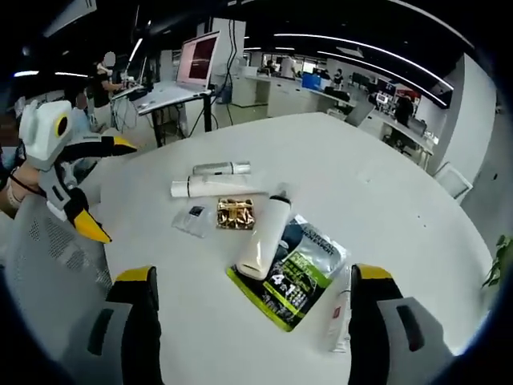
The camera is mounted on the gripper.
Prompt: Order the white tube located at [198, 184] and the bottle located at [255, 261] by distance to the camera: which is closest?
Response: bottle

